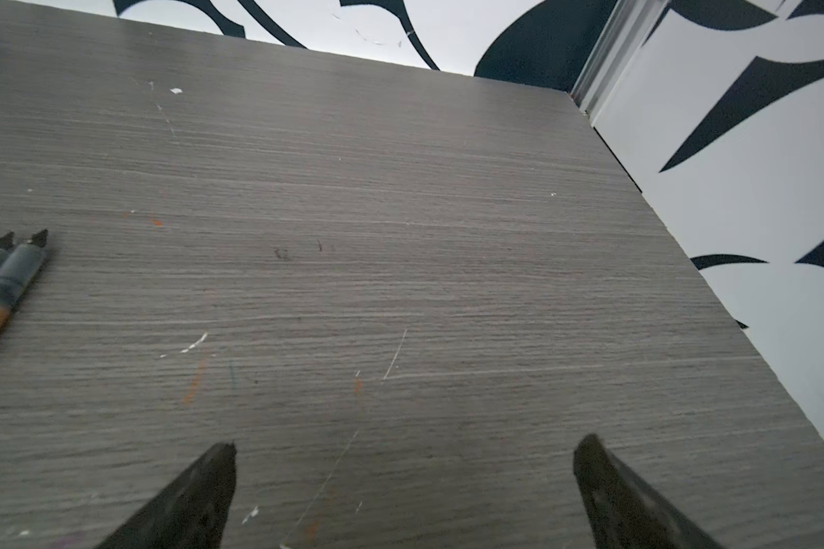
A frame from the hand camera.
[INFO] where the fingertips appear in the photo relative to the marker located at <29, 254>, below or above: Below
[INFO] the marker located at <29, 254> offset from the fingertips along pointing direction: 3 in
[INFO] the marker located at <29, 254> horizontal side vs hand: Left
